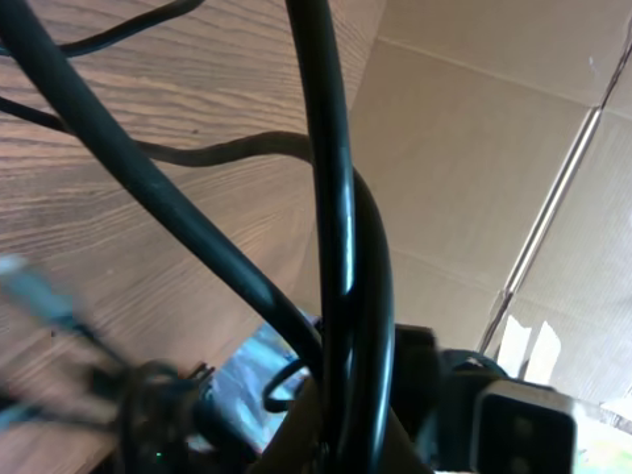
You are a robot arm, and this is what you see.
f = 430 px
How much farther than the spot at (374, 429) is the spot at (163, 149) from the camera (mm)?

264

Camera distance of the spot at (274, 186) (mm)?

590

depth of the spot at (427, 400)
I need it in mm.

187

